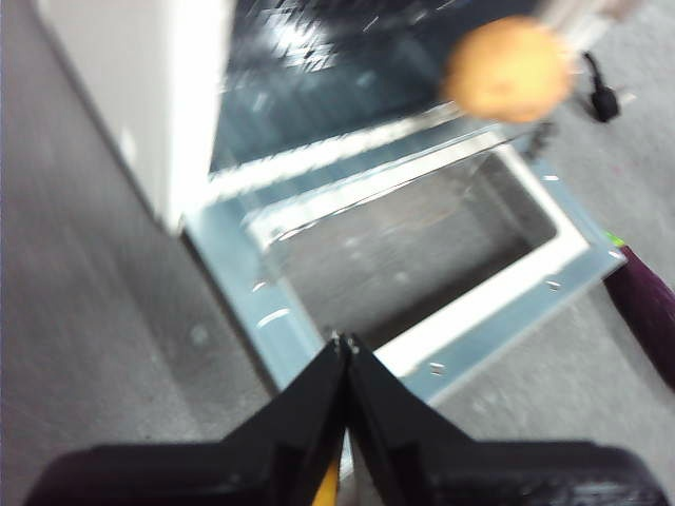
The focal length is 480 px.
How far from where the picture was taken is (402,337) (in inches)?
11.21

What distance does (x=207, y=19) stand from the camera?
16.2 centimetres

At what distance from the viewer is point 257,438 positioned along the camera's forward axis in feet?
0.258

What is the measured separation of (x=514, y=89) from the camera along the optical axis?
28.8cm

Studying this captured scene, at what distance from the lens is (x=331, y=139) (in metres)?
0.340

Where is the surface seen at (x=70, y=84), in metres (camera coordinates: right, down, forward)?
(-0.191, -0.117, 0.333)

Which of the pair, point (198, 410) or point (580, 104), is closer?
point (198, 410)

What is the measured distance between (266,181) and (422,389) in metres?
0.156

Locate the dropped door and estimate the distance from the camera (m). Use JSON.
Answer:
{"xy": [422, 274], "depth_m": 0.359}

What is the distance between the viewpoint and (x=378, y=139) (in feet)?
1.152

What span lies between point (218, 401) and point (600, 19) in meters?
0.377

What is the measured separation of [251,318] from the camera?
0.255 meters

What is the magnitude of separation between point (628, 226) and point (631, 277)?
0.090m

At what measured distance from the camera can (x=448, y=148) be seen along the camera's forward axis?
0.373m

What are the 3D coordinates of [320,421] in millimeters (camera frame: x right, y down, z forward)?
(-5, 30, 86)

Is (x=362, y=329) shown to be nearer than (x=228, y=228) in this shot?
No

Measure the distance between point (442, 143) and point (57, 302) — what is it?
0.280m

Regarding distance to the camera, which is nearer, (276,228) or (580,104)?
(276,228)
